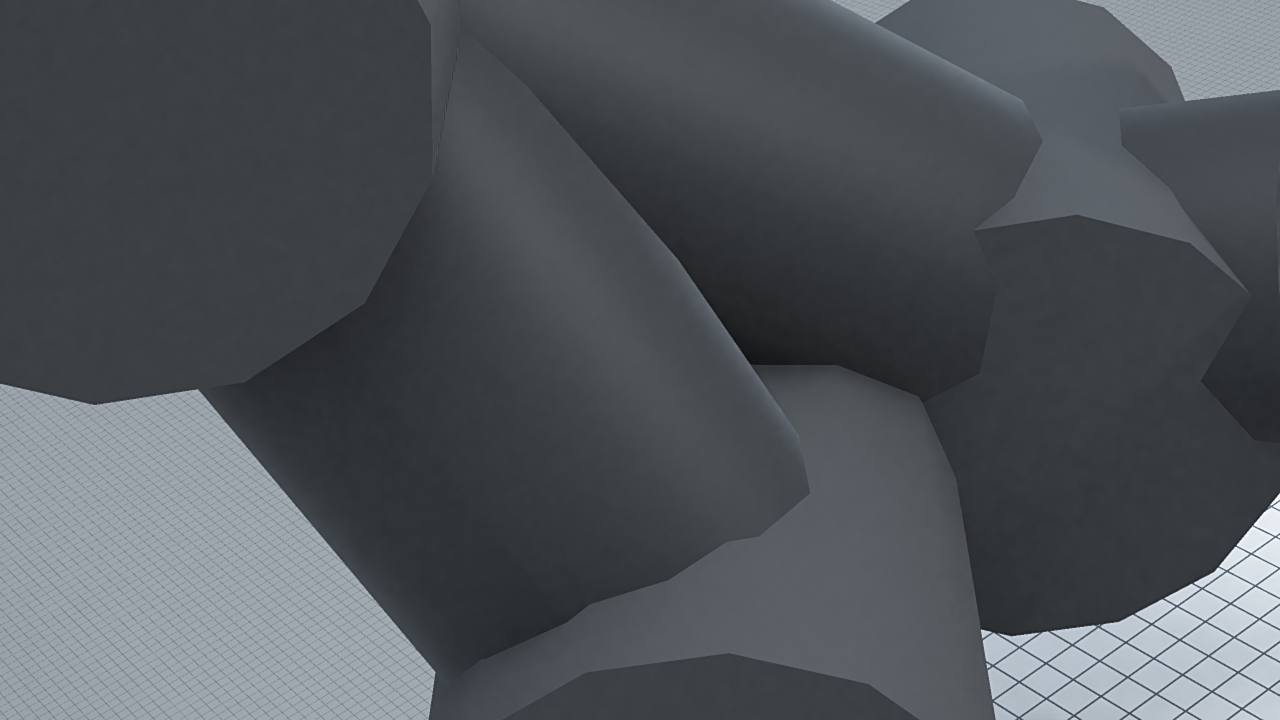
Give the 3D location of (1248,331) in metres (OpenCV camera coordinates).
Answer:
(0.120, -0.006, 0.462)

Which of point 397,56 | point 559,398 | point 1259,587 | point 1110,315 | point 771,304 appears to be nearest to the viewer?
point 397,56

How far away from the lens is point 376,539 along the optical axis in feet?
1.26

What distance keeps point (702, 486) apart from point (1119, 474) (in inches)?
5.02

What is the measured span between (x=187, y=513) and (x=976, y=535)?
1537 mm

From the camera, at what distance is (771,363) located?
0.45 metres

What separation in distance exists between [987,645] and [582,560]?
0.836ft

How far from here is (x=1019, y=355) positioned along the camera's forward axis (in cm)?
46.7

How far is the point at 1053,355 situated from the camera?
46.7cm

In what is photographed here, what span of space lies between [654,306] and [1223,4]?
2.15 meters

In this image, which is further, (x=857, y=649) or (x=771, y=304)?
(x=771, y=304)

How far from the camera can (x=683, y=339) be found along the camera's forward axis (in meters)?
0.39

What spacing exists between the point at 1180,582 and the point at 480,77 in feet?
0.70

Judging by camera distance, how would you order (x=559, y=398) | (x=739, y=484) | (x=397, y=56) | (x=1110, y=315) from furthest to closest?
(x=1110, y=315) → (x=739, y=484) → (x=559, y=398) → (x=397, y=56)

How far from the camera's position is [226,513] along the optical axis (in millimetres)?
1947

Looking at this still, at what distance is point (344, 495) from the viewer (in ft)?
1.25

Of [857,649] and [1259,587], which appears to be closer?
[857,649]

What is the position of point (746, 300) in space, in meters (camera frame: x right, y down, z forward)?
(0.019, -0.011, 0.426)

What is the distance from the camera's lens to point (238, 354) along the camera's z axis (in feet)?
1.12

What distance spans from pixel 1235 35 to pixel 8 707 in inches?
53.52

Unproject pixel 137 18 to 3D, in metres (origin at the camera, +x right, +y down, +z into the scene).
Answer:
(-0.067, -0.046, 0.313)

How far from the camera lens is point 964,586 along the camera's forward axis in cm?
44.1

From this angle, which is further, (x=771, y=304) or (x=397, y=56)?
(x=771, y=304)
